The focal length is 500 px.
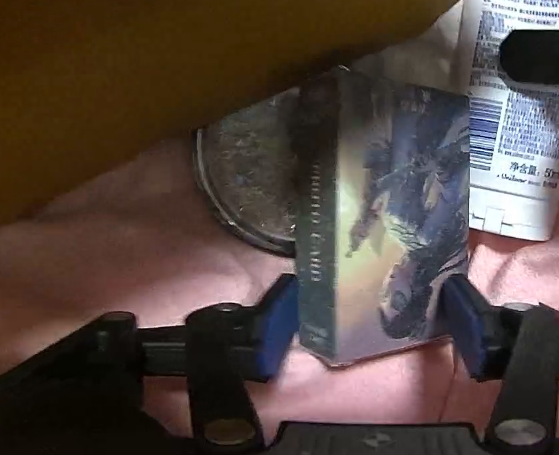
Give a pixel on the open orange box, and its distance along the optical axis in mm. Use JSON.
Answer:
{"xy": [141, 4], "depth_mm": 74}

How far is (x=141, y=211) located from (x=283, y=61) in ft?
0.215

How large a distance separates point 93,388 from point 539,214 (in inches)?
5.90

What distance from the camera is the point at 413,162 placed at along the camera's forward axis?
152 millimetres

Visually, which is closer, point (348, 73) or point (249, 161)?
point (348, 73)

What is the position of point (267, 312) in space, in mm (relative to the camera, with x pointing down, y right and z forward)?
(19, -3, 114)

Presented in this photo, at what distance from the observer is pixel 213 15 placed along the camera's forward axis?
0.091 meters

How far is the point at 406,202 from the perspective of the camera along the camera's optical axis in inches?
5.91

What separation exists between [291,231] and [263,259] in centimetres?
1.3

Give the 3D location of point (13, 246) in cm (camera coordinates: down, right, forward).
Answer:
(0.8, -8.5, 14.2)

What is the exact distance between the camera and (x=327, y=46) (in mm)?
144

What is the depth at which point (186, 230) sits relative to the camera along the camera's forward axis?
162mm

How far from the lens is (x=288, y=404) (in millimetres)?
154

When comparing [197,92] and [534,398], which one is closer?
[534,398]

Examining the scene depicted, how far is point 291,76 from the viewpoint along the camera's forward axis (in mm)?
156

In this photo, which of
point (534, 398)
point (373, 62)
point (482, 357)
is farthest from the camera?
point (373, 62)

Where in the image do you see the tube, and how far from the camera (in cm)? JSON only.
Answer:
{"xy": [534, 137], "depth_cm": 15.6}

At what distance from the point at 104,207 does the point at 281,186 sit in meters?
0.060

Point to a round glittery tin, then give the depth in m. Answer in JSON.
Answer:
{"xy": [247, 177], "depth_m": 0.167}

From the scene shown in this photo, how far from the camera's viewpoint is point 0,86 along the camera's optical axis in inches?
2.90

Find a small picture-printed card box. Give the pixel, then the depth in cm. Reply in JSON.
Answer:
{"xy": [387, 217], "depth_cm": 14.7}
